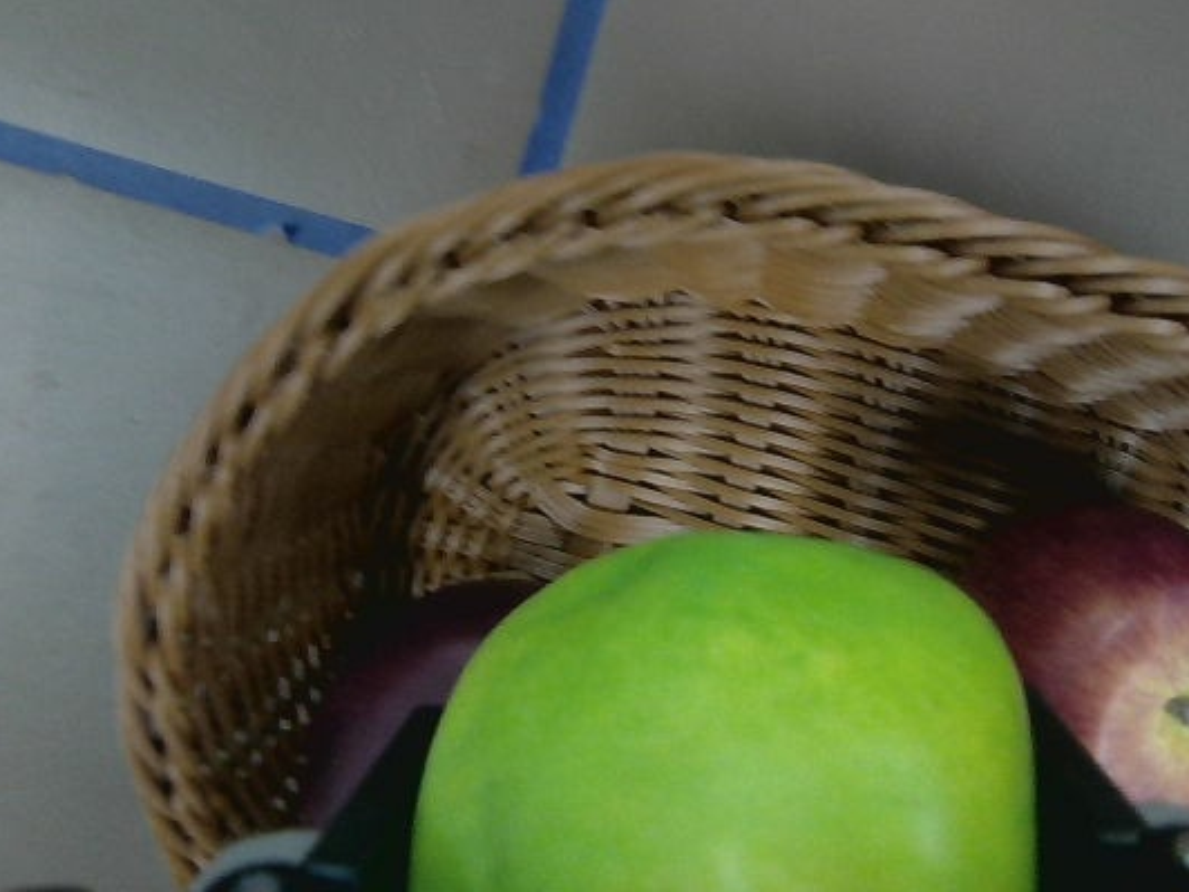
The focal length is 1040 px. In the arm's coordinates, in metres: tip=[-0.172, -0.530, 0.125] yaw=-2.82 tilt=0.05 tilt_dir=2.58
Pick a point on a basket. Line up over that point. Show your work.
Basket: pixel (577, 365)
Where the gripper would land: (715, 729)
Error right in the picture: about -0.024 m
Error up in the picture: about 0.040 m
Picture right, in the arm's axes = (cos(yaw), sin(yaw)) = (cos(-2.82), sin(-2.82)) = (-0.949, -0.316)
Picture up, in the arm's axes = (-sin(yaw), cos(yaw)) = (0.316, -0.949)
Move = error right * picture right + error up * picture up = -0.024 * (-0.949, -0.316) + 0.040 * (0.316, -0.949) = (0.035, -0.030) m
Goal = tip + move = (-0.172, -0.530) + (0.035, -0.030) = (-0.137, -0.560) m
Length of the move = sqrt(0.035^2 + (-0.030)^2) = 0.046 m
Lined up before moving (within 0.02 m)? 0.046 >= 0.02, so no
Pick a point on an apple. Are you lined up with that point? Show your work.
Apple: pixel (1163, 656)
Where the gripper would land: (715, 729)
Error right in the picture: about 0.101 m
Error up in the picture: about -0.018 m, after correcting for the viewing angle (in raw pixels, the point is above the landing spot)
Picture right, in the arm's axes = (cos(yaw), sin(yaw)) = (cos(-2.82), sin(-2.82)) = (-0.949, -0.316)
Picture up, in the arm's axes = (-sin(yaw), cos(yaw)) = (0.316, -0.949)
Move = error right * picture right + error up * picture up = 0.101 * (-0.949, -0.316) + (-0.018) * (0.316, -0.949) = (-0.102, -0.015) m
Goal = tip + move = (-0.172, -0.530) + (-0.102, -0.015) = (-0.274, -0.545) m
Length of the move = sqrt((-0.102)^2 + (-0.015)^2) = 0.103 m
Lined up (within 0.02 m)? 0.103 >= 0.02, so no
